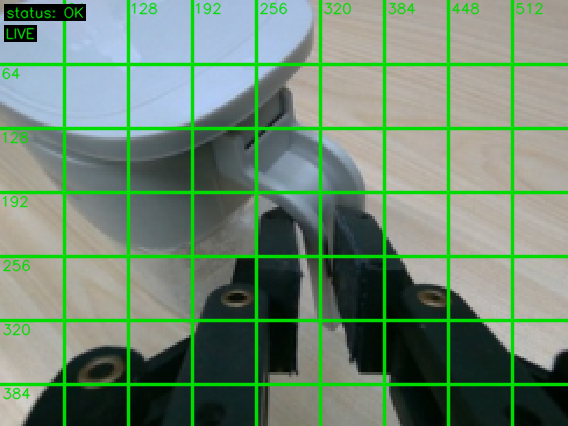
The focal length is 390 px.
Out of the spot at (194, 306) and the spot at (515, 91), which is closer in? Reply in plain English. It looks like the spot at (194, 306) is nearer.
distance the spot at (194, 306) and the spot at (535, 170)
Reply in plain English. Estimated: 19.0cm.
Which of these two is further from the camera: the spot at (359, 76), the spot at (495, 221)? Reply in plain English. I think the spot at (359, 76).
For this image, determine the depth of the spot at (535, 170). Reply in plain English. 20.8cm.
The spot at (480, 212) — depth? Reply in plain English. About 19.5cm from the camera.
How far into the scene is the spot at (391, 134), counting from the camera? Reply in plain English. Maybe 23.3cm.
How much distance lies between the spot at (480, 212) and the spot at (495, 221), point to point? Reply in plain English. Approximately 0.8cm.
